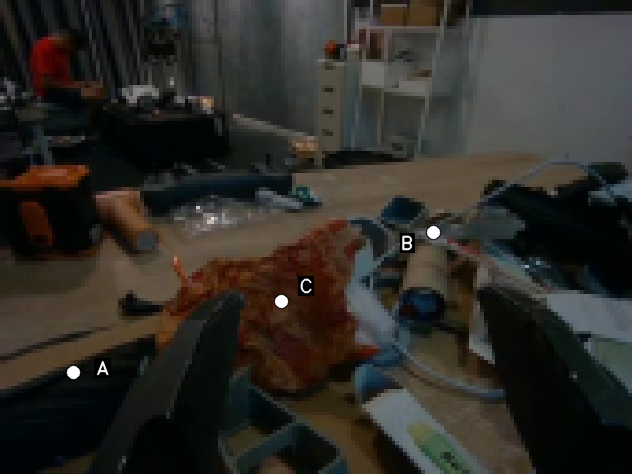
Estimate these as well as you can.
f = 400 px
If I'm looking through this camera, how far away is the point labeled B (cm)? 39.8 cm
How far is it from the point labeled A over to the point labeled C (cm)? 13.4 cm
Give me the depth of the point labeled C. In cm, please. 27.8 cm
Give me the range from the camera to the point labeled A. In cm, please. 24.5 cm
